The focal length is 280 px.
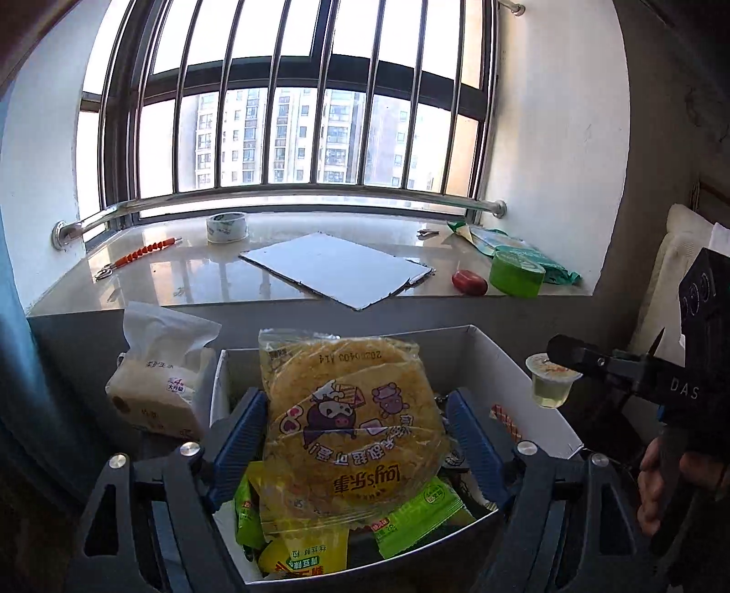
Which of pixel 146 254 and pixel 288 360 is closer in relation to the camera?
pixel 288 360

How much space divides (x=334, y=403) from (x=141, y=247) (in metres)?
0.65

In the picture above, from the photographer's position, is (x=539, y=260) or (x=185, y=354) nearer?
(x=185, y=354)

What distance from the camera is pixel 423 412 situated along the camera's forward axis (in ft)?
0.36

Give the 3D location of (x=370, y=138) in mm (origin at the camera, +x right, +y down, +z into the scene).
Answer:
(28, -475, 644)

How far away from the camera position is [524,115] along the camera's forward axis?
0.60 m

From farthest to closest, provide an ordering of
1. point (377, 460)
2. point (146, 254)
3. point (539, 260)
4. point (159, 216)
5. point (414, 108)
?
point (159, 216) → point (414, 108) → point (539, 260) → point (146, 254) → point (377, 460)

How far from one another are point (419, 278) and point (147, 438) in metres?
0.45

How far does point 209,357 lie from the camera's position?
29.1cm

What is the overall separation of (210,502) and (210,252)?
50.8 cm

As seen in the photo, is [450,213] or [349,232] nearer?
[349,232]

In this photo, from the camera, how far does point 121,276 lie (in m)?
0.36

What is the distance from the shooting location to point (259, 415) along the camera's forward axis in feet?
0.33

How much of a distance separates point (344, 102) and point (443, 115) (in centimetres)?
29.5

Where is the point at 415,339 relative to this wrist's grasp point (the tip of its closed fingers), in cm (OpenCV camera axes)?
(6.2, -0.9, 17.6)

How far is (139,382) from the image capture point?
23.5 cm

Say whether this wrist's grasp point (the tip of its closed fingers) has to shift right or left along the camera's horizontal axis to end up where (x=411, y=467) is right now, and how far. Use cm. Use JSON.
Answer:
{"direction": "right", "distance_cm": 2.0}

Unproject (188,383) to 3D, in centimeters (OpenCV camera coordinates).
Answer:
(-18.1, 7.1, 25.1)

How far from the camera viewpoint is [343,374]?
118 millimetres

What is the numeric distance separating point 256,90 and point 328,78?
0.19 m

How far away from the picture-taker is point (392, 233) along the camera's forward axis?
67.0cm

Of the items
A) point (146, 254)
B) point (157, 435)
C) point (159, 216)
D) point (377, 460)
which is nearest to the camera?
point (377, 460)

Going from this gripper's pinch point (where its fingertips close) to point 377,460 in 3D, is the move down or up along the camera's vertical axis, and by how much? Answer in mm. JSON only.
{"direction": "down", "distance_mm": 19}

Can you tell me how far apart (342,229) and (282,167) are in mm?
241

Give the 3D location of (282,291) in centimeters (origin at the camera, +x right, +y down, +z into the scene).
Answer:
(-10.2, -3.2, 36.0)

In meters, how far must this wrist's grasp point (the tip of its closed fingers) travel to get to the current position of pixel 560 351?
0.12

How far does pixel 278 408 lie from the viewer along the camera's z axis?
0.352 feet
